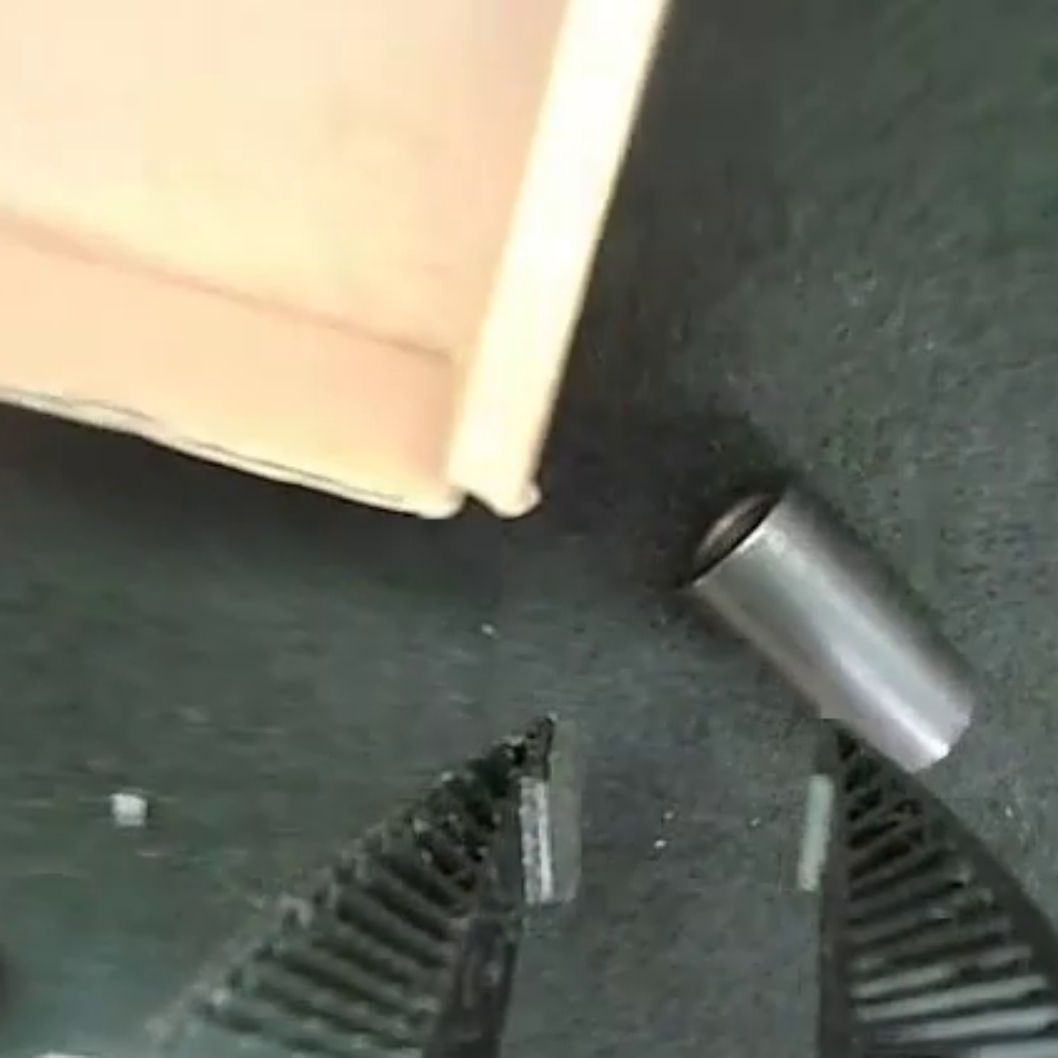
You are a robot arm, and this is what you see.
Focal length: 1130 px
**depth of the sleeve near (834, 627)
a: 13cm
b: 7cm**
a

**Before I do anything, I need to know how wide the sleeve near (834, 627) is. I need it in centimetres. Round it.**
2cm

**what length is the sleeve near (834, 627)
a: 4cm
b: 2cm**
a

